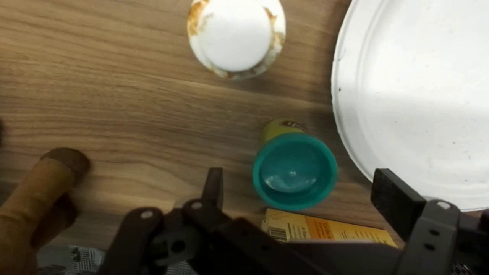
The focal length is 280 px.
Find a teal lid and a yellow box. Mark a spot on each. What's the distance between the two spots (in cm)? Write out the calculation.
Teal lid: pixel (294, 169), depth ≈ 17.3 cm
Yellow box: pixel (287, 225), depth ≈ 22.5 cm
Gap across the image ≈ 5.1 cm
Depth gap = 22.5 - 17.3 = 5.2 cm
Distance = √(gap across the image² + depth gap²) = √(5.1² + 5.2²) = 7.3 cm
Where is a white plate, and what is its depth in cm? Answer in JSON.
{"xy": [410, 78], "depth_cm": 19.8}
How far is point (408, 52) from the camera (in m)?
0.190
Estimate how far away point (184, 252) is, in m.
0.115
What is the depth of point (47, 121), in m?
0.213
